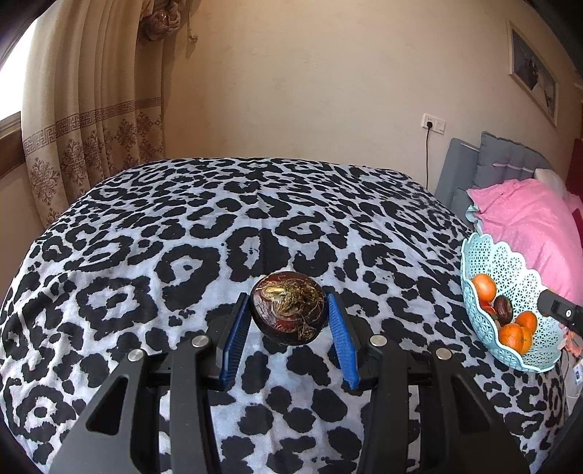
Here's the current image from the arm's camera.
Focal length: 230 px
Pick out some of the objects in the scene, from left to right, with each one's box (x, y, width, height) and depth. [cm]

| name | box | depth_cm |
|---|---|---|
| dark brown fruit | [250, 271, 78, 74] | 10.5 |
| white wall socket | [421, 114, 25, 21] | 99.0 |

